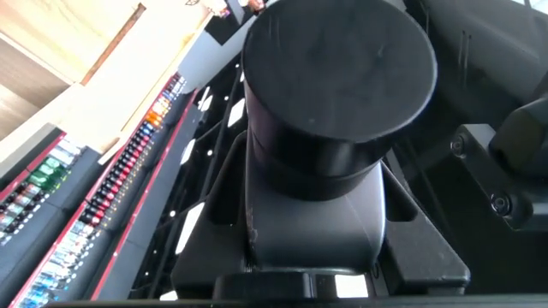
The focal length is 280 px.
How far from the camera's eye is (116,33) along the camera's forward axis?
2.310 feet
